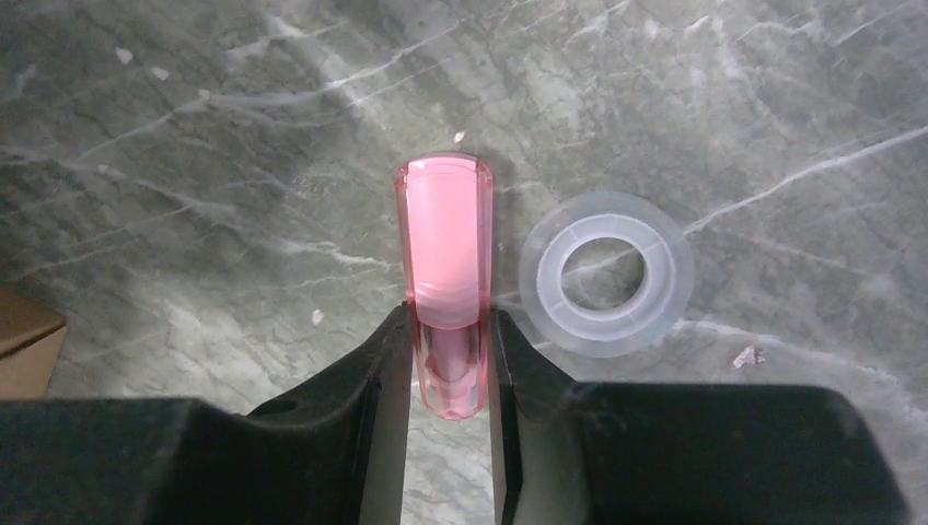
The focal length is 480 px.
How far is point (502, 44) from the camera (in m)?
0.13
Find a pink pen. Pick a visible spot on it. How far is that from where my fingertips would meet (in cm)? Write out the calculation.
Where the fingertips would meet: at (454, 320), depth ≈ 14.9 cm
Pink pen: at (445, 179), depth ≈ 12.8 cm
Ahead = object depth - fingertip depth = 12.8 - 14.9 = -2.1 cm
Right of the fingertips ≈ -0.1 cm
Down from the fingertips ≈ -4.0 cm
Straight-line distance = √(ahead² + right² + down²) = √((-2.1)² + (-0.1)² + (-4.0)²) = 4.5 cm
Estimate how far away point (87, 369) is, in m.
0.17
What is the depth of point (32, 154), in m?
0.14
